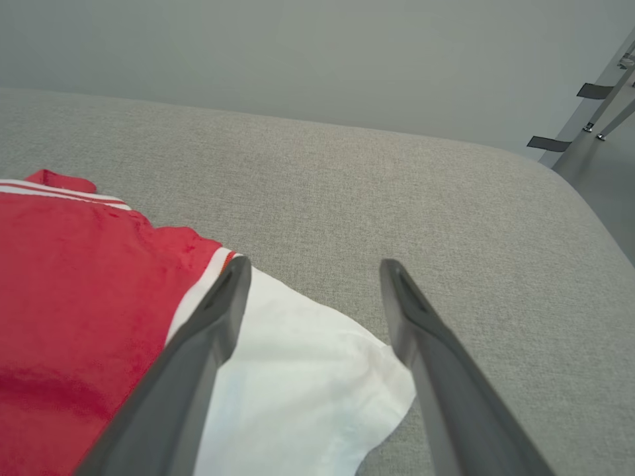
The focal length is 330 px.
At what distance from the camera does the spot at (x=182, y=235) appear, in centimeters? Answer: about 19.9 centimeters
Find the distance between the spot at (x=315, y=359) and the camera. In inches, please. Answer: about 6.5 inches
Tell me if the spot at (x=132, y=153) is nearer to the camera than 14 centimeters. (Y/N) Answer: N
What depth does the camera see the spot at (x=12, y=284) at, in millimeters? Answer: about 138 millimeters
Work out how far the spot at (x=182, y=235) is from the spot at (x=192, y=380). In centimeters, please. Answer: about 14.8 centimeters
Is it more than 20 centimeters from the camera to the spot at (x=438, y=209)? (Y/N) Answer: Y
